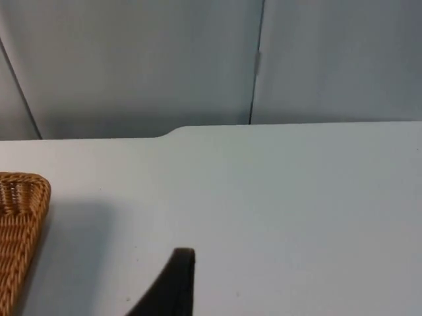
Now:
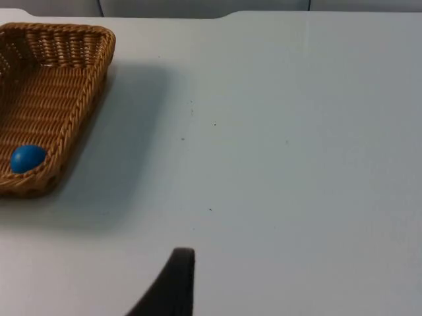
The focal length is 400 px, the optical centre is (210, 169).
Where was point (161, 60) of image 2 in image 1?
[102, 194]
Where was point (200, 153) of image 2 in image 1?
out of view
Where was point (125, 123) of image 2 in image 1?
[66, 285]
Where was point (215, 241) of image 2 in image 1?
out of view
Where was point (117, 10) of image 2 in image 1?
[52, 125]
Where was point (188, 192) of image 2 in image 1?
out of view
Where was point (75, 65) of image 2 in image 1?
[7, 211]
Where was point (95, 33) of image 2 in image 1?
[28, 182]
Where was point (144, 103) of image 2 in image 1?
[86, 254]
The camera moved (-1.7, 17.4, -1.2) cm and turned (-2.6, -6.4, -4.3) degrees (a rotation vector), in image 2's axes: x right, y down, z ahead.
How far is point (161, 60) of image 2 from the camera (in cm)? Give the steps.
Same point in image 1: (102, 194)
Lens distortion: small
With the camera's turn undone = (102, 194) rotated by (2.6, 6.4, 4.3) degrees = (148, 169)
Shift in y = 169 - 60 = 109 px
Pixels from centre = 169 - 169 = 0 px
Depth = (focal length * move down - pixels from centre * move ahead) / shift = (400 * 17.4 - 0 * (-1.2)) / 109 = (6960 - 0) / 109 = 6960 / 109 = 63.9 cm
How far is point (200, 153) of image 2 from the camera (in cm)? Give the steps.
Same point in image 1: out of view, so can't triangulate
Depth: about 50.6 cm
